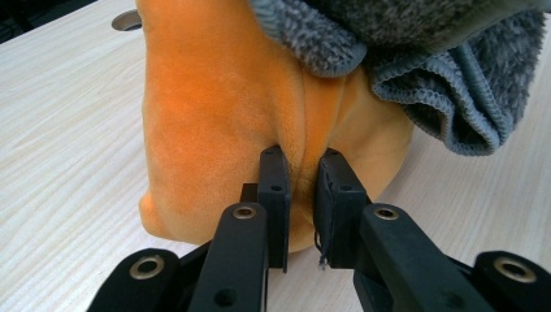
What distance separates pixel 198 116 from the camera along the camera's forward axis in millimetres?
118

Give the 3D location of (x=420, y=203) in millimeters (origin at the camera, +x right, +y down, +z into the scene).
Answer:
(89, 29, 173)

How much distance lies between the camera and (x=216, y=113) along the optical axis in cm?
11.5

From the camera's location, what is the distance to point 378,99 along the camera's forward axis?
0.10 m

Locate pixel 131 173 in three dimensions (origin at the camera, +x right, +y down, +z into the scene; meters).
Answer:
(-0.101, 0.012, 0.197)

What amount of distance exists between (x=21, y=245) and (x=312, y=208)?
7.14 inches

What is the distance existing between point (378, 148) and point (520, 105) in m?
0.05

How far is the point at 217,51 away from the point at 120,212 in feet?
0.42

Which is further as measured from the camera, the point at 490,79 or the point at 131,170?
the point at 131,170

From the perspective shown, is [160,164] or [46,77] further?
[46,77]

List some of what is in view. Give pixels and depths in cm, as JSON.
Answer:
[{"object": "orange cloth", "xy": [221, 111], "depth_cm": 11.5}]

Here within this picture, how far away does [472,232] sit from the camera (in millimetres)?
160

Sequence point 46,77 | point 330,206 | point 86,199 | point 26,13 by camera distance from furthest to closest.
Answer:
point 26,13, point 46,77, point 86,199, point 330,206

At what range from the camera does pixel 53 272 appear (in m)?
0.16

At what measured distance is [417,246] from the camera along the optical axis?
6.0 cm

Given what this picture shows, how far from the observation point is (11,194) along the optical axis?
191mm

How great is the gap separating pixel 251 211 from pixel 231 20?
0.237 ft

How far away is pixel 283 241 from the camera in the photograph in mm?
80
